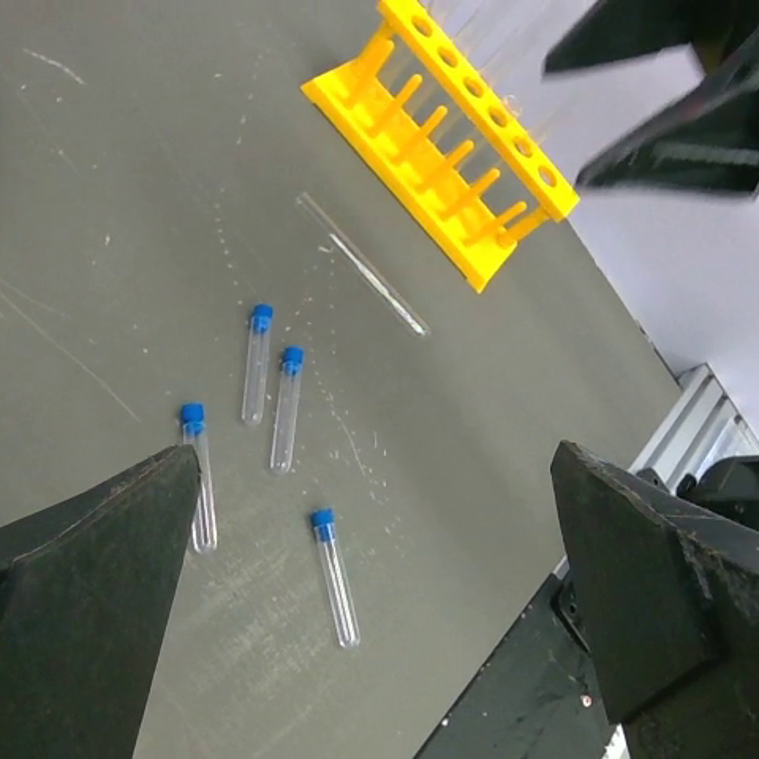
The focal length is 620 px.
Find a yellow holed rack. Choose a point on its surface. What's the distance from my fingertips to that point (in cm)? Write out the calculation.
Where the fingertips would meet: pixel (372, 460), depth ~ 14.9 cm
Yellow holed rack: pixel (478, 237), depth ~ 55.6 cm
Forward = object depth - fingertip depth = 55.6 - 14.9 = 40.7 cm
Right of the fingertips ~ 9.8 cm
Down from the fingertips ~ -14.7 cm
Straight-line distance = sqrt(forward**2 + right**2 + down**2) = sqrt(40.7**2 + 9.8**2 + (-14.7)**2) = 44.4 cm
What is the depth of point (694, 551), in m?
0.08
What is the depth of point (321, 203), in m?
0.50
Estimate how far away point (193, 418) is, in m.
0.37
